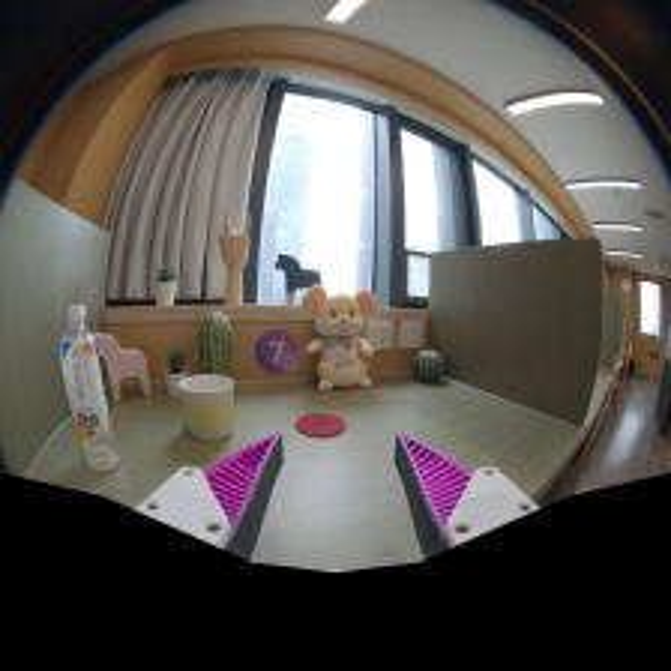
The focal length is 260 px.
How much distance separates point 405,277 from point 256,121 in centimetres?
115.2

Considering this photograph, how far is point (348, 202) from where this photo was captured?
54.02 inches

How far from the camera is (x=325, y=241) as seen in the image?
1343 millimetres

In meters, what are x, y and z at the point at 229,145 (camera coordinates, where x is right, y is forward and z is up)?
(-0.453, 0.813, 0.799)

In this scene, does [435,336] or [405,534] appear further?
[435,336]

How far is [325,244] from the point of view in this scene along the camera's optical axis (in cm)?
134.6

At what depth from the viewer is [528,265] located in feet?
1.55

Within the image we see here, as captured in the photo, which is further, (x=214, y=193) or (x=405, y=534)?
(x=214, y=193)

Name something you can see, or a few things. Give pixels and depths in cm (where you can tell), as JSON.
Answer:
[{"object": "flat red disc", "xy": [322, 426], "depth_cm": 43.7}, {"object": "pale yellow-green cup", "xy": [205, 405], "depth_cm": 34.0}, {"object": "grey partition", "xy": [516, 316], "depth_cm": 52.0}, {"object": "grey table", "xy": [354, 450], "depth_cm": 36.7}, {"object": "white bottle", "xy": [91, 390]}, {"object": "small dark cup", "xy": [429, 366], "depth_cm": 70.2}]

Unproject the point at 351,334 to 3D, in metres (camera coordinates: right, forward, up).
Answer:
(0.038, 0.643, 0.002)

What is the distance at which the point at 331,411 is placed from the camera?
50.8 cm

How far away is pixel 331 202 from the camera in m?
1.32

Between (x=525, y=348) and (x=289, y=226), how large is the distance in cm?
116.4

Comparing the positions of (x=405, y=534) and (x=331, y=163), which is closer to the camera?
(x=405, y=534)

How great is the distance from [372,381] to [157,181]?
104.3 cm

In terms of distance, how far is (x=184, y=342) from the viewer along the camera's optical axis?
1.923 feet

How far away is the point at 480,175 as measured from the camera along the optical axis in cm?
167.5

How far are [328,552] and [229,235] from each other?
76.1cm
